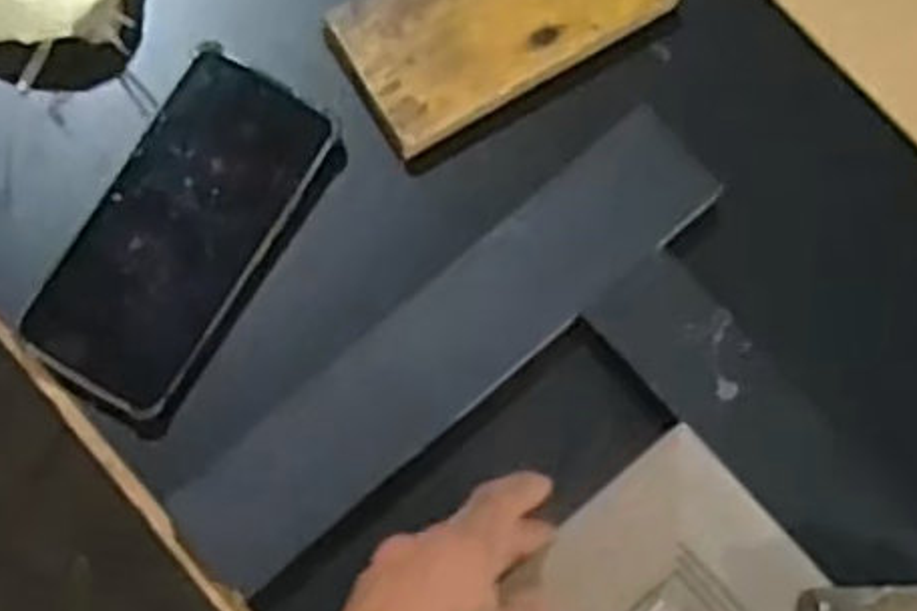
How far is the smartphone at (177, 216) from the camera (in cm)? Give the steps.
Opposite edges: (282, 83), (77, 391)
Actual size parallel to the image plane: about 16.7 cm
Size in pixels = sqrt((282 - 77)^2 + (391 - 83)^2) = 370 px
Focal length: about 1220 px
Depth = focal length * actual size / size in pixels = 1220 * 16.7 / 370 = 55.1 cm
